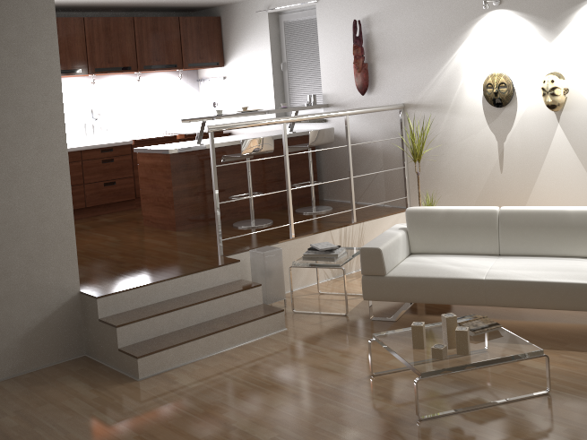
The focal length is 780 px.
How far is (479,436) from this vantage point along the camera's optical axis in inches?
158

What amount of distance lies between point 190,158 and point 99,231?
121 centimetres

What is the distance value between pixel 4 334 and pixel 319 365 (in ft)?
6.78

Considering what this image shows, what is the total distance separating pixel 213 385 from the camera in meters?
4.94

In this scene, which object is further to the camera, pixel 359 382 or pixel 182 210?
pixel 182 210

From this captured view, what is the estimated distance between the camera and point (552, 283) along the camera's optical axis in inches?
204

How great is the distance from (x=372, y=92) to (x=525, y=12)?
1.95 meters

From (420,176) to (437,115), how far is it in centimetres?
65

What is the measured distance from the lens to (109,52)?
8754mm

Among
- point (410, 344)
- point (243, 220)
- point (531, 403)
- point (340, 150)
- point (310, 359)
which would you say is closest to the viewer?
point (531, 403)

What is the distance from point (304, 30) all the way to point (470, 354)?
5.29 m

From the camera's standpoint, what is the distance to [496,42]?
6.70 meters

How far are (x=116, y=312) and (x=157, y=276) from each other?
46 cm

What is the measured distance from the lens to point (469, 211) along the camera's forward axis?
19.7 feet

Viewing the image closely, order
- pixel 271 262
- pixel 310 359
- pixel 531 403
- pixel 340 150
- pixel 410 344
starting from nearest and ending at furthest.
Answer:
pixel 531 403 → pixel 410 344 → pixel 310 359 → pixel 271 262 → pixel 340 150

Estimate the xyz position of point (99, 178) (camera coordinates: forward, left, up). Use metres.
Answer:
(8.84, 2.18, 0.47)

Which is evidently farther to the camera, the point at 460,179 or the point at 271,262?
the point at 460,179

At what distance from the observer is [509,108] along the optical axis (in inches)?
265

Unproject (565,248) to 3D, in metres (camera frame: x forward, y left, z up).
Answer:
(5.69, -1.96, -0.20)

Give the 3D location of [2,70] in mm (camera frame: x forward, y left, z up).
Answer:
(5093, 1910, 979)

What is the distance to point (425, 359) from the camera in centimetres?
438

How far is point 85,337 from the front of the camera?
566cm
